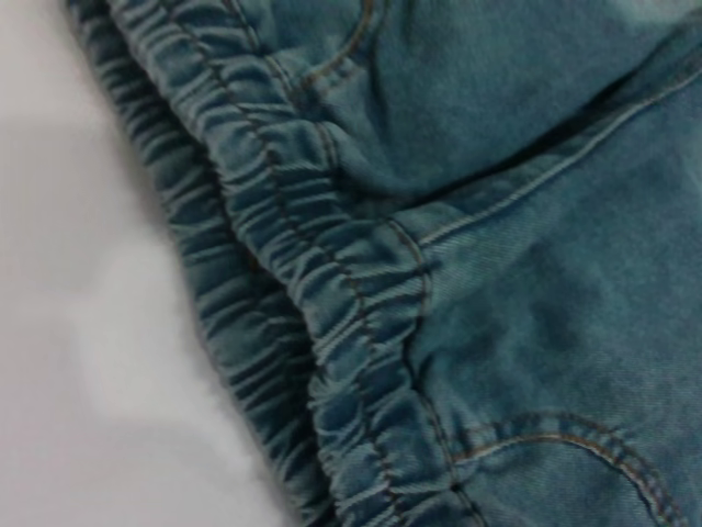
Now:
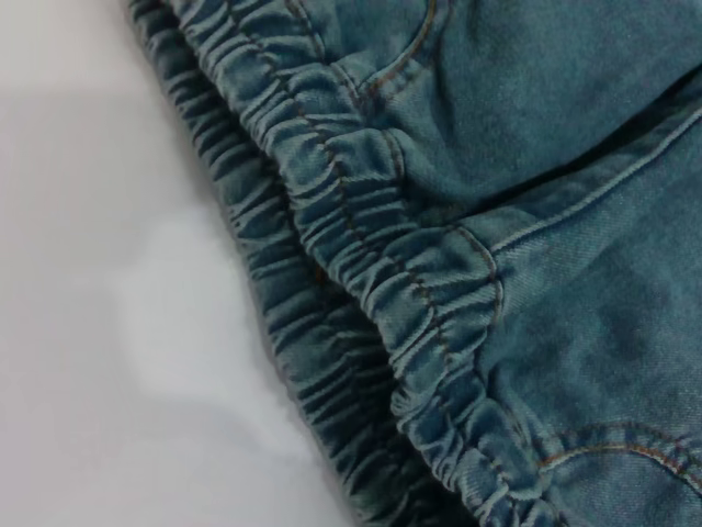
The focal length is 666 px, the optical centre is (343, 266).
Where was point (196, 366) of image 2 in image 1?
[123, 352]
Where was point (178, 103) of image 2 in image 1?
[109, 90]
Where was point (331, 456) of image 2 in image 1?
[264, 442]
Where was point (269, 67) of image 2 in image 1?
[201, 56]
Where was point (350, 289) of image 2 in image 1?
[279, 276]
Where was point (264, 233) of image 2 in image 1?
[196, 219]
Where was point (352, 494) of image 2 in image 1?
[286, 481]
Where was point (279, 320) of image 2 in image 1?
[210, 305]
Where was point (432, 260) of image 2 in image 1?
[361, 252]
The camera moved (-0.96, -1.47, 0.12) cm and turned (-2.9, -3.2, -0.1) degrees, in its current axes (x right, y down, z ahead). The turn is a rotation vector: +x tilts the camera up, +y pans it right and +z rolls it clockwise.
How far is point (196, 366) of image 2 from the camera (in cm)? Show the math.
Same point in image 1: (123, 352)
Lens distortion: small
With the camera's turn undone = (123, 352) rotated by (2.9, 3.2, 0.1) degrees = (164, 316)
Disparity in y = 316 - 366 = -50 px
Pixels from centre = 316 - 266 = 50 px
Depth = (focal length × move down - pixels from centre × move ahead) / disparity = (666 × (-1.47) - 50 × 0.12) / (-50) = (-979.02 - 6) / (-50) = -985.02 / (-50) = 19.7 cm
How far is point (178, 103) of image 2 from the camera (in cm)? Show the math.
Same point in image 1: (109, 90)
Lens distortion: small
With the camera's turn undone = (109, 90) rotated by (2.9, 3.2, 0.1) degrees = (147, 57)
Disparity in y = 57 - 103 = -46 px
Pixels from centre = 57 - 266 = -209 px
Depth = (focal length × move down - pixels from centre × move ahead) / disparity = (666 × (-1.47) - (-209) × 0.12) / (-46) = (-979.02 - (-25.08)) / (-46) = -953.94 / (-46) = 20.7 cm
